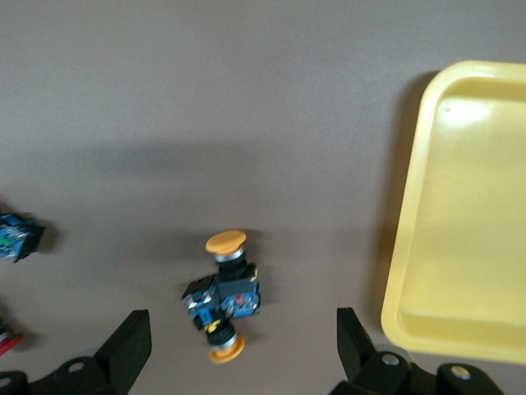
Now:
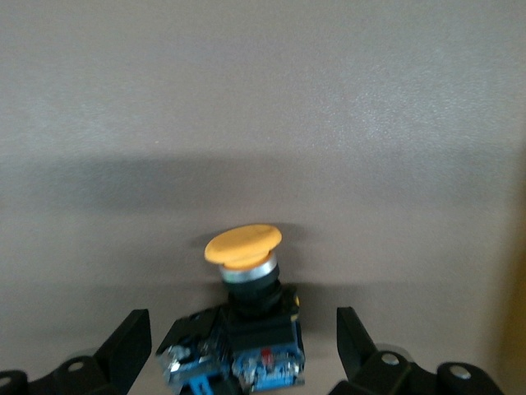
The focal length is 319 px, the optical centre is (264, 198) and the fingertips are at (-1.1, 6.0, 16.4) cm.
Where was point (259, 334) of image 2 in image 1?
[235, 287]
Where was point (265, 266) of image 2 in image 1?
[237, 252]
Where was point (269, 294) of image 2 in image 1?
[240, 267]
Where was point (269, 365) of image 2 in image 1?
[240, 304]
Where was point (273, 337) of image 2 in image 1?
[242, 289]
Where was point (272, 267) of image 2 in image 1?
[241, 252]
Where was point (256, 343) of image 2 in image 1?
[234, 292]
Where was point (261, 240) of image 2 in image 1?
[235, 239]
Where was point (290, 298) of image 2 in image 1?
[251, 270]
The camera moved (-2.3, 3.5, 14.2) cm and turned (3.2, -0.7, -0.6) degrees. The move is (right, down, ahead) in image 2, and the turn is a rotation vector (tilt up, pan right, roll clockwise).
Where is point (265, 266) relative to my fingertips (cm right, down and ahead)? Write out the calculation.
In image 1: (237, 252)
Lens distortion: small
Without the rotation = (237, 252) rotated by (-3.2, 0.7, 0.6) degrees = (240, 270)
Disparity in x = 240 - 265 = -25 px
Pixels from centre = 240 - 264 = -24 px
Depth = (focal length * move right - pixels from centre * move ahead) / disparity = (319 * (-2.3) - (-24) * 14.2) / (-25) = (-733.7 - (-340.8)) / (-25) = -392.9 / (-25) = 15.7 cm
Right of the camera = (x - centre x) * depth / focal length = (265 - 264) * 15.7 / 319 = 0.0 cm
Down from the camera = (y - centre y) * depth / focal length = (266 - 198) * 15.7 / 319 = 3.3 cm
From the fingertips = (right, down, depth) - fingertips = (0.0, 3.3, 15.7) - (-1.1, 6.0, 16.4) = (1.1, -2.7, -0.7) cm
Is that point where the fingertips would close? no
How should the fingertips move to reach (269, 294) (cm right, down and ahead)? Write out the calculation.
In image 1: (240, 267)
Lens distortion: small
Without the rotation = (240, 267) rotated by (-3.2, 0.7, 0.6) degrees = (243, 286)
Disparity in x = 243 - 269 = -26 px
Pixels from centre = 243 - 264 = -21 px
Depth = (focal length * move right - pixels from centre * move ahead) / disparity = (319 * (-2.3) - (-21) * 14.2) / (-26) = (-733.7 - (-298.2)) / (-26) = -435.5 / (-26) = 16.8 cm
Right of the camera = (x - centre x) * depth / focal length = (269 - 264) * 16.8 / 319 = 0.3 cm
Down from the camera = (y - centre y) * depth / focal length = (294 - 198) * 16.8 / 319 = 5.1 cm
From the fingertips = (right, down, depth) - fingertips = (0.3, 5.1, 16.8) - (-1.1, 6.0, 16.4) = (1.4, -0.9, 0.4) cm
Is that point where the fingertips would close? maybe
